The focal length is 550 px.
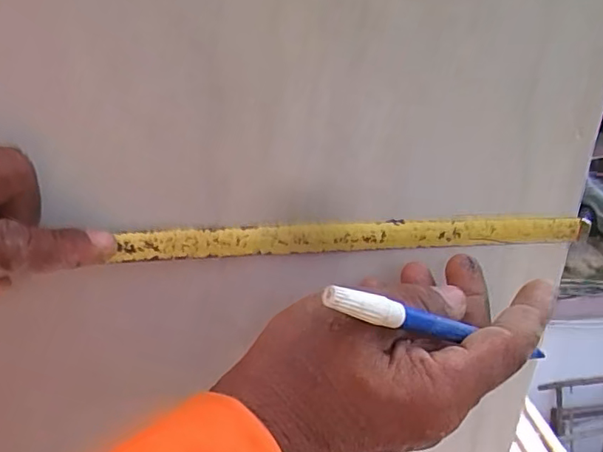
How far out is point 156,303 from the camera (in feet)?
1.007

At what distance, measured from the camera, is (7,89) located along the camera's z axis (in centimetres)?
26.6

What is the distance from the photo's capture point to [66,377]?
31.9cm

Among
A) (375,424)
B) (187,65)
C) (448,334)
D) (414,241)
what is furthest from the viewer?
(414,241)

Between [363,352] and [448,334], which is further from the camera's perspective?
[448,334]

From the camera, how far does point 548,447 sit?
1.863 meters

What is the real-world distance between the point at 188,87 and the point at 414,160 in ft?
0.412

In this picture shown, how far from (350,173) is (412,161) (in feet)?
0.113

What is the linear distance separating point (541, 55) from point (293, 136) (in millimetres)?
131

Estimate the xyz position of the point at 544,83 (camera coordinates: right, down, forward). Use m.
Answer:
(0.125, -0.073, 0.283)

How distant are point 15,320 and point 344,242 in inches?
7.33

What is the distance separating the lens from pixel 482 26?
270 millimetres

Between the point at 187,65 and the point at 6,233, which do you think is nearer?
the point at 6,233

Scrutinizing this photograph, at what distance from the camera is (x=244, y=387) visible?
21.2cm

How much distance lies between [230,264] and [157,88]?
9.7 centimetres

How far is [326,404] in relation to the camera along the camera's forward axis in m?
0.208

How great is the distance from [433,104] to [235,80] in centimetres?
10.2

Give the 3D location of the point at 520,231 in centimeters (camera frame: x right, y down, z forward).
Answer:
(12.4, 0.3, 31.3)

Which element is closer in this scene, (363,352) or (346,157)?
(363,352)

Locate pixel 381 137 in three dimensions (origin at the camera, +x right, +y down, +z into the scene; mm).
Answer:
(43, -47, 293)

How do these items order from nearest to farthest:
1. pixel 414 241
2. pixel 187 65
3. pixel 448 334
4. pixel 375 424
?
pixel 375 424 → pixel 448 334 → pixel 187 65 → pixel 414 241

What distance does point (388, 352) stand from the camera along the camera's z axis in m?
0.223

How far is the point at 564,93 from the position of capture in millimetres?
285
